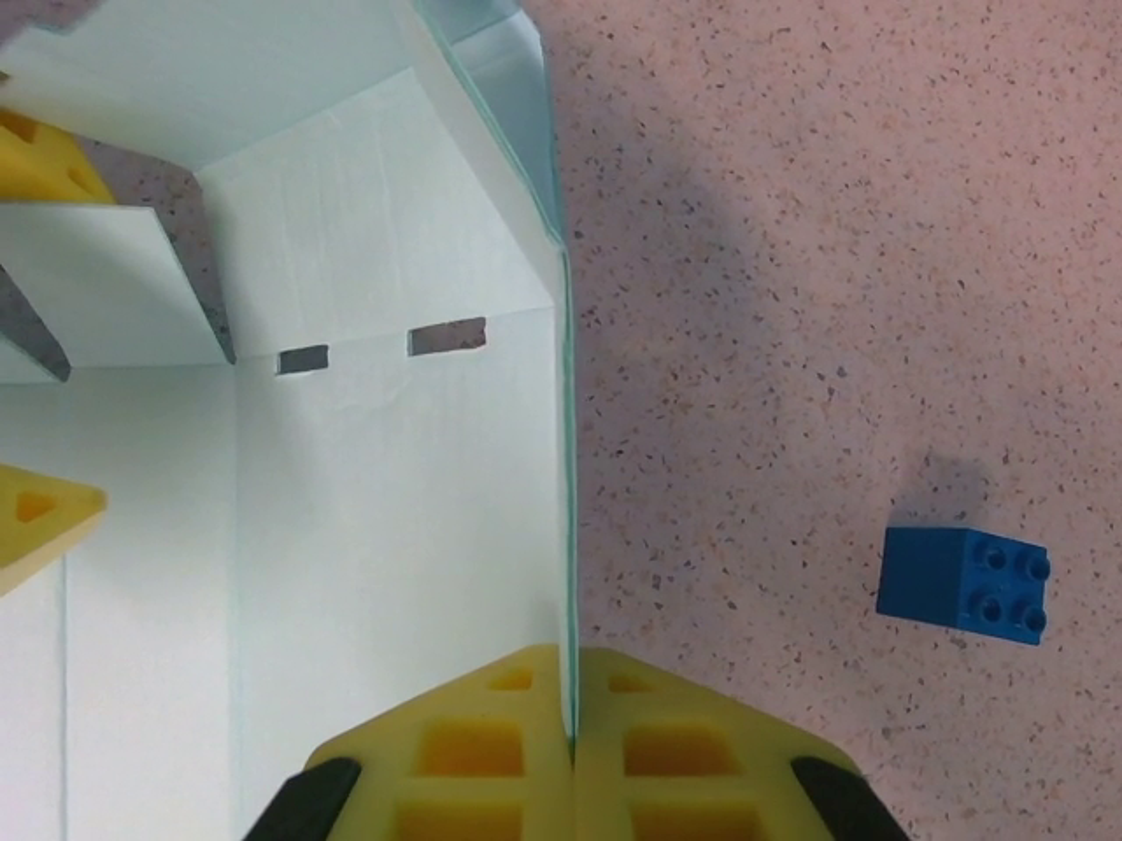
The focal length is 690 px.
(1) If the picture stays fixed, which way must the frame move to put the paper box @ (325, 542) in the centre, right or left? Return JSON.
Solution: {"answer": "left"}
(2) Drag the small dark blue block @ (965, 579) horizontally toward the nearest side edge of the frame. Which of its sides is at the front, right or left? Return JSON.
Solution: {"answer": "right"}
